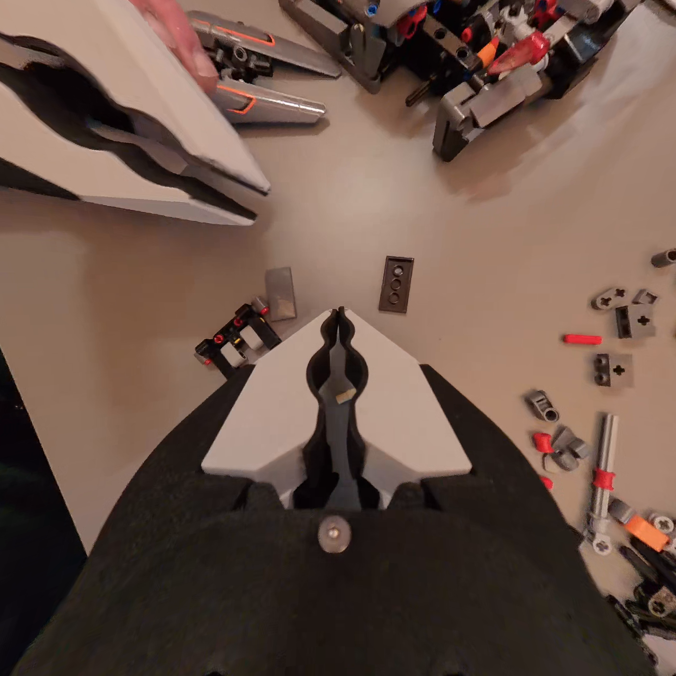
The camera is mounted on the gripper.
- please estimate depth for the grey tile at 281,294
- 17.4 cm
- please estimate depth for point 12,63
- 22.8 cm
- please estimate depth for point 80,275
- 20.4 cm
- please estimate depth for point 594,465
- 14.0 cm
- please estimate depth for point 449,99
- 13.7 cm
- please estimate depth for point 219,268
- 18.6 cm
